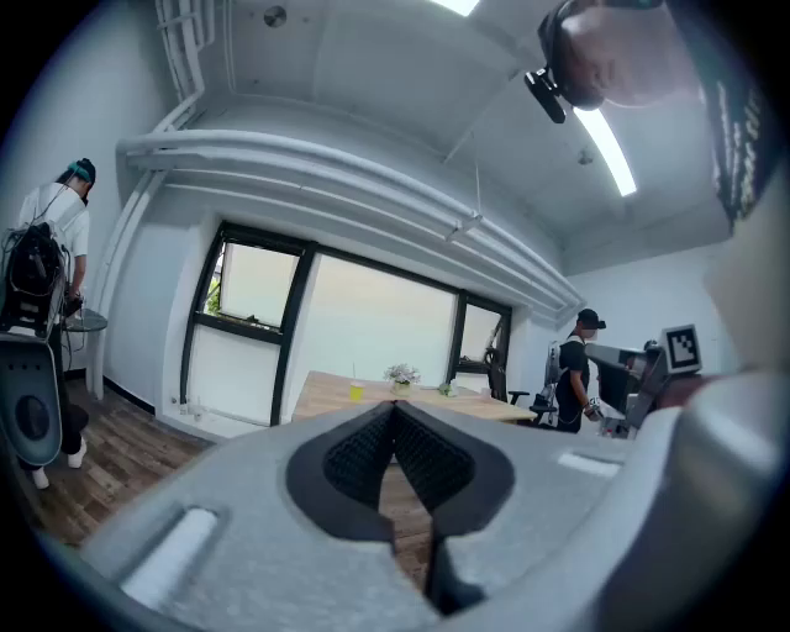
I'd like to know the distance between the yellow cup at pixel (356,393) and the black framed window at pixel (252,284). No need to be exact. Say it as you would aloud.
One hundred forty-five centimetres.
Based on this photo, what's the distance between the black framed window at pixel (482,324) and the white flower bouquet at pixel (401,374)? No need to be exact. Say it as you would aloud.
One hundred seventy-four centimetres.
